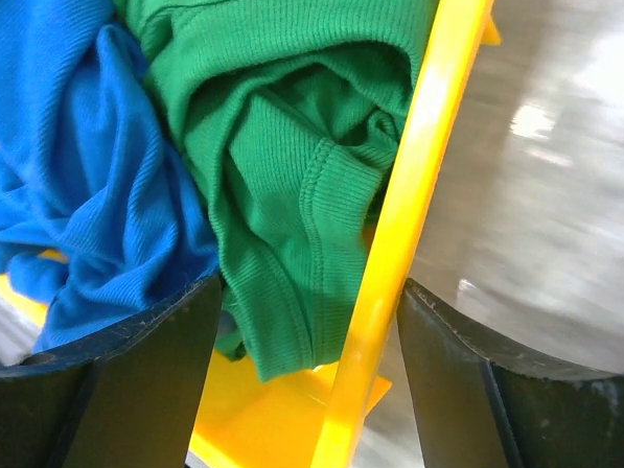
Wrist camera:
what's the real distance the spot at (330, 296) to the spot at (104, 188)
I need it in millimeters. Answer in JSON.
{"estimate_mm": 99}
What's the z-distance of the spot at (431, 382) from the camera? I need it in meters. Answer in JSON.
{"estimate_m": 0.101}
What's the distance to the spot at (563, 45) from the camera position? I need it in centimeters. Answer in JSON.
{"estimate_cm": 14.8}
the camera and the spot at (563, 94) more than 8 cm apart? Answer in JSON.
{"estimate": true}
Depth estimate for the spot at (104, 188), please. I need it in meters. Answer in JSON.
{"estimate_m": 0.163}
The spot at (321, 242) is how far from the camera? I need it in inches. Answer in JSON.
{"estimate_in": 5.7}
